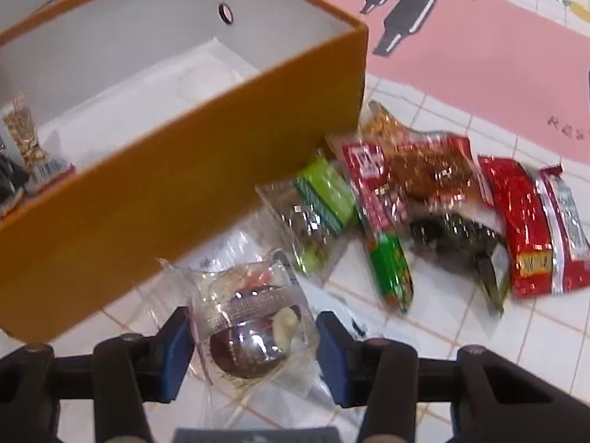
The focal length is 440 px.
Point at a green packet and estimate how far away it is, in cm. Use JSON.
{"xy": [314, 210], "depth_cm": 27.5}
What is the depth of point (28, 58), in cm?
33.2
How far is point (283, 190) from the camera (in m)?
0.275
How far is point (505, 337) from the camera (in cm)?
25.4
